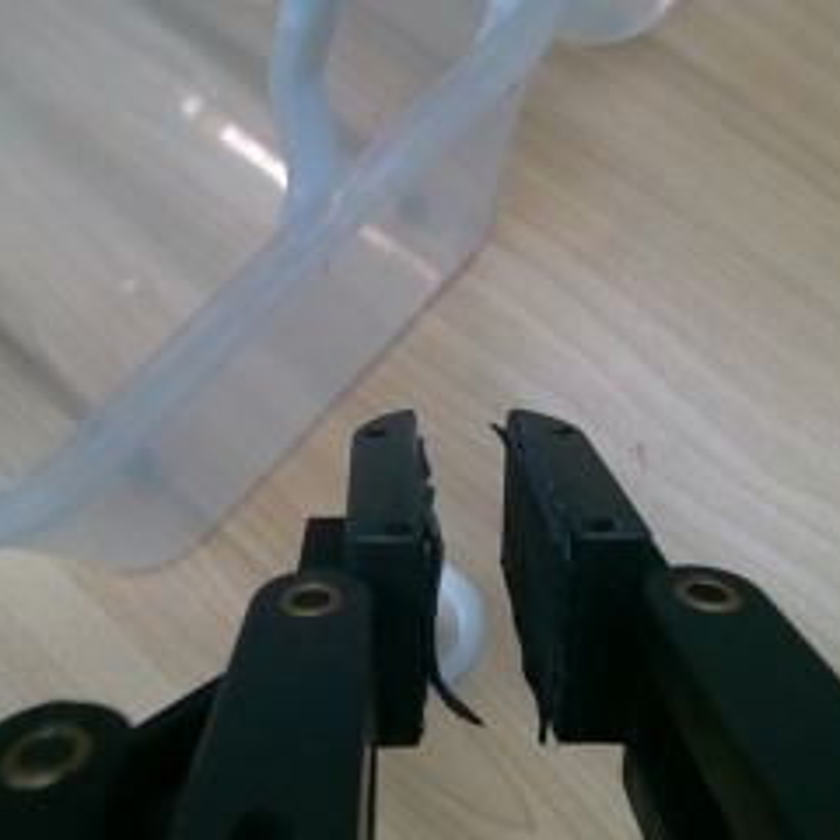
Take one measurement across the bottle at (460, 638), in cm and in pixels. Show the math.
True size: about 2.9 cm
Edges: (460, 572), (460, 680)
Size in pixels = 680 - 572 = 108 px
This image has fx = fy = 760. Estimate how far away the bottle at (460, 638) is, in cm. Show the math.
Distance = focal length * true size / size in pixels = 760 * 2.9 / 108 = 20.4 cm
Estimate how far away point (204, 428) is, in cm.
22.1
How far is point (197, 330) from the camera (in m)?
0.131
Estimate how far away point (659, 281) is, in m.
0.244
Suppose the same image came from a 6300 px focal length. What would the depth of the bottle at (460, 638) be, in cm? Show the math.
Distance = focal length * true size / size in pixels = 6300 * 2.9 / 108 = 169.2 cm
